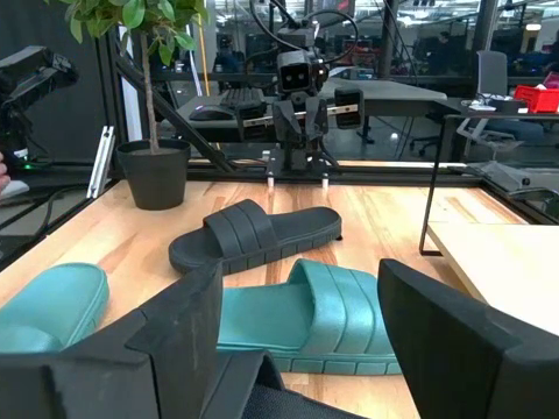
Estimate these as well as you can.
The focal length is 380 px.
If the hand keeps moving straight where it points, how far until the fingertips are level with the slides?
[A] 32 centimeters
[B] 48 centimeters
[C] 72 centimeters
-> [A] 32 centimeters
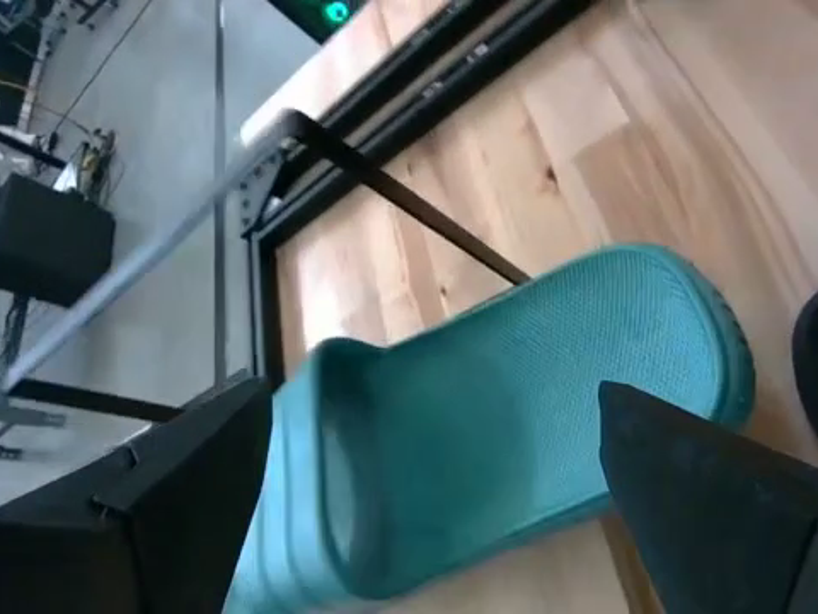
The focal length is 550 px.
If the hand keeps moving straight where it points, how far until the fingertips are level with the teal slide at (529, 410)?
[A] 17 centimeters
[B] 28 centimeters
[C] 11 centimeters
[D] 7 centimeters
-> [D] 7 centimeters
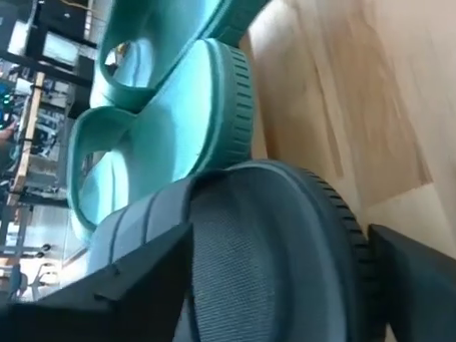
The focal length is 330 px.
If the hand keeps moving straight where it points, how far until the fingertips are level with the teal slides at (185, 111)?
[A] 8 centimeters
[B] 17 centimeters
-> [A] 8 centimeters
